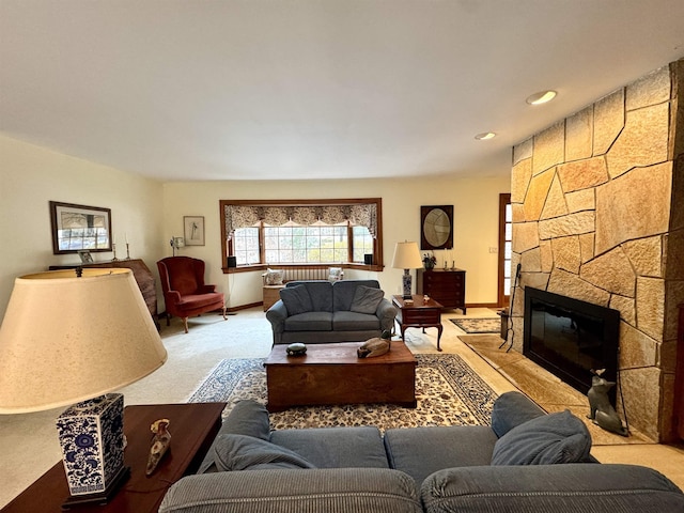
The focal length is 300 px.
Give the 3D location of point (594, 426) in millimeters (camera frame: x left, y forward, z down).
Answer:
(-1904, 2232, 1284)

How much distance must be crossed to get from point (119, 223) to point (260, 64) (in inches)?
157

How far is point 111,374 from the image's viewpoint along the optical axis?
76cm

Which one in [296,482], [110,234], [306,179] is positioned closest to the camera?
[296,482]

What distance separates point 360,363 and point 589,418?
182cm

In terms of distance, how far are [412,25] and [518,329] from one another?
3.48 m

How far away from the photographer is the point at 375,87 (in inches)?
81.1

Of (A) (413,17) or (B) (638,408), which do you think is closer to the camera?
(A) (413,17)

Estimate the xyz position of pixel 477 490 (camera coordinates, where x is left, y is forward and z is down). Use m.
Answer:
(-0.33, 0.73, 0.58)

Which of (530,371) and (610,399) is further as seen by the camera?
(530,371)

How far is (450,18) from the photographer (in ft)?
4.69

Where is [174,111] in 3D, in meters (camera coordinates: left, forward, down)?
(1.35, 2.40, -1.17)

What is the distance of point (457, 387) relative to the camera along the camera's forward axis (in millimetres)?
2814

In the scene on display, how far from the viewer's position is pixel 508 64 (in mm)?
1820

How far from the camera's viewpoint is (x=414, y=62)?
1781 mm

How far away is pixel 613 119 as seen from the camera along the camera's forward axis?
2297 mm

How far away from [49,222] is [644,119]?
18.4 feet

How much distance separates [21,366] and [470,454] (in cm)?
166

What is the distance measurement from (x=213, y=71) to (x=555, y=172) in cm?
317

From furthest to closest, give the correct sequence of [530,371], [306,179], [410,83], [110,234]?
[306,179] > [110,234] > [530,371] > [410,83]

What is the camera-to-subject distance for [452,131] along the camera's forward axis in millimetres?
2990

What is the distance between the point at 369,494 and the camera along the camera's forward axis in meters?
0.71

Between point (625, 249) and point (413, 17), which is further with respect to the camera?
point (625, 249)
